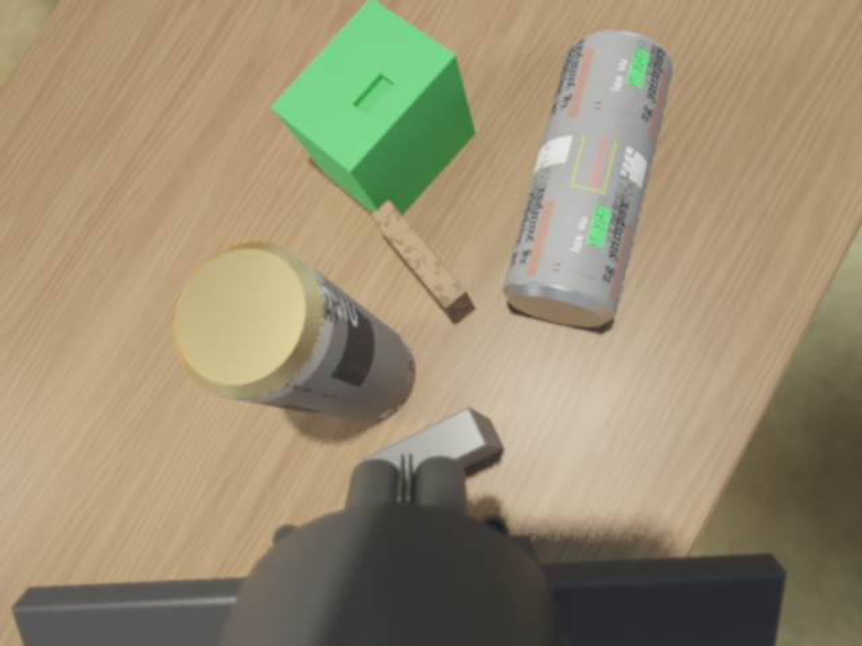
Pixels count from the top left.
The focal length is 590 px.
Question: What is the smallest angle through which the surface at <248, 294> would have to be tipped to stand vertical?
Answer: 90°

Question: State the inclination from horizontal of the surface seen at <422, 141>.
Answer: 90°

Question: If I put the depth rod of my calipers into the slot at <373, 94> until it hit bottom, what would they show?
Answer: 0.004 m

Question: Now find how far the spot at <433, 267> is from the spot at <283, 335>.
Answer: 0.115 m

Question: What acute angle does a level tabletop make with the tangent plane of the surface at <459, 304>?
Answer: 89°

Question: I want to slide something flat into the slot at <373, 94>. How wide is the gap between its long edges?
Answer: 0.010 m

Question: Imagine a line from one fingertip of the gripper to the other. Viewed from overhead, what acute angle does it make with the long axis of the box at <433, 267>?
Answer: 55°

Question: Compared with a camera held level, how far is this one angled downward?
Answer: 72°

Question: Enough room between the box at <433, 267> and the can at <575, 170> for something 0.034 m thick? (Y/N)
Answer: N

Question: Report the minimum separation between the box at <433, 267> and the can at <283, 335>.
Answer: 0.027 m

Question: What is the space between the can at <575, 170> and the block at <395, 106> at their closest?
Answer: 0.042 m

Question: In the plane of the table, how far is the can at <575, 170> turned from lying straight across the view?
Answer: 74°

